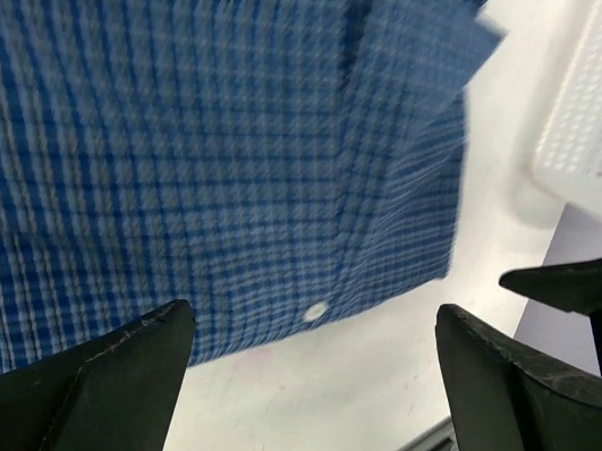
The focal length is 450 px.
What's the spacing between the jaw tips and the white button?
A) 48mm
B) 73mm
B
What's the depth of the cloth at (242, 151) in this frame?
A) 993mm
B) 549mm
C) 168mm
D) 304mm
C
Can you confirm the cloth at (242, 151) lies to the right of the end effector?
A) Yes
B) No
B
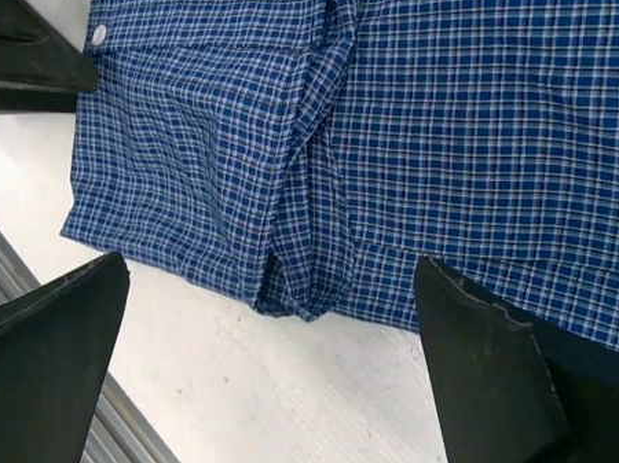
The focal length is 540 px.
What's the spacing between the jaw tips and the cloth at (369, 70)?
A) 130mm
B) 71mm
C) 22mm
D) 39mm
A
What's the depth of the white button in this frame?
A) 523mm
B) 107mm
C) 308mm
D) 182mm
C
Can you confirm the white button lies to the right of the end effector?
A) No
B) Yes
A
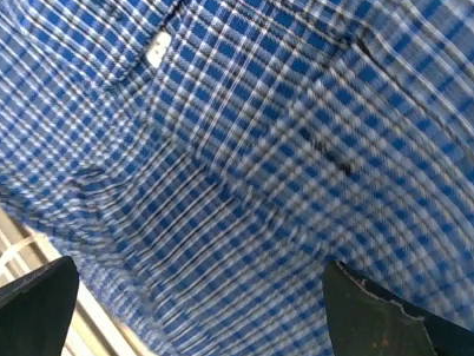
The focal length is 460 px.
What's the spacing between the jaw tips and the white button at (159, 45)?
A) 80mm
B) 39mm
A
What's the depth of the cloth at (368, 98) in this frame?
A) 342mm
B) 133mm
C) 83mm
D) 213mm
B
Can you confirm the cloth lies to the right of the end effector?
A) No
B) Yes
B
